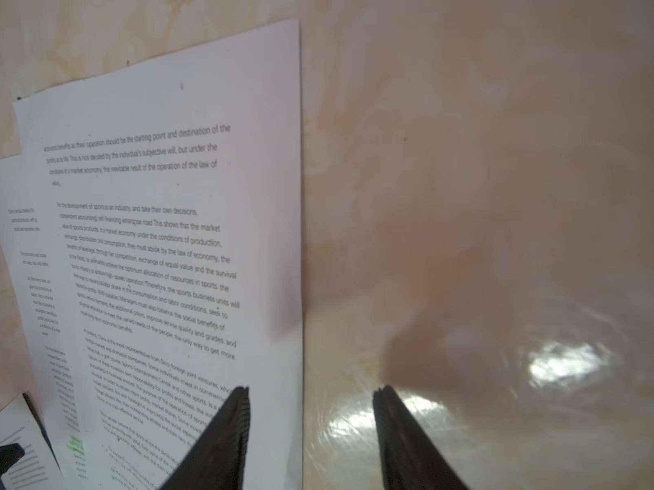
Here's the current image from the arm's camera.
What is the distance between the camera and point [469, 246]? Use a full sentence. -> From the lens, point [469, 246] is about 3.3 inches away.
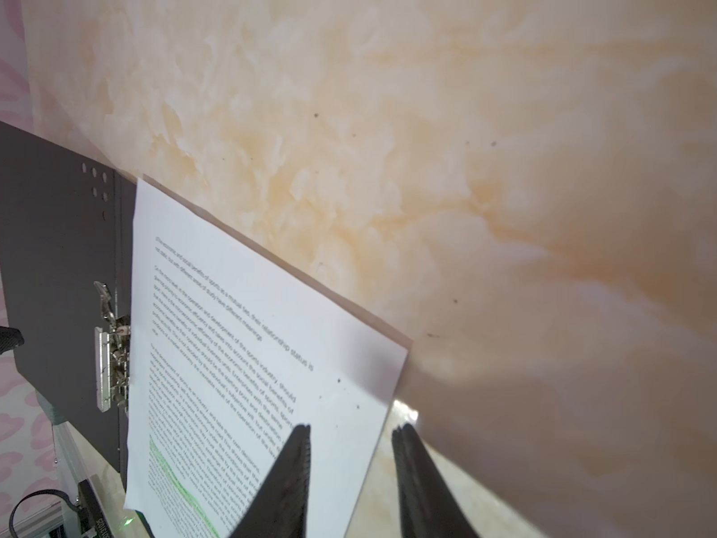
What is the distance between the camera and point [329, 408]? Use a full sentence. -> From the lens, point [329, 408] is about 4.8 inches away.
